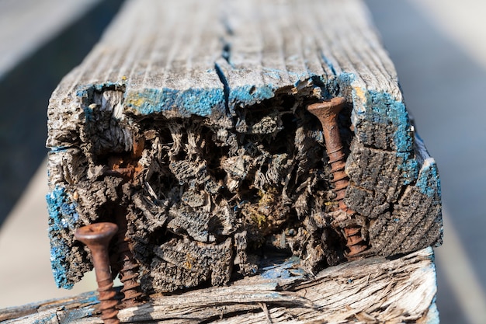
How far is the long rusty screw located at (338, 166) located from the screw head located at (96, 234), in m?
0.057 m.
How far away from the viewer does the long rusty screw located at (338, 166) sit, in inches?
7.5 in.
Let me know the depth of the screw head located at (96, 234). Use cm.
17.6 cm.
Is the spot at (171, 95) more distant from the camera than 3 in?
Yes.
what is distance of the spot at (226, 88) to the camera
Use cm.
18.6 cm.
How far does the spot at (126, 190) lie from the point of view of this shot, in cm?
18.9 cm.
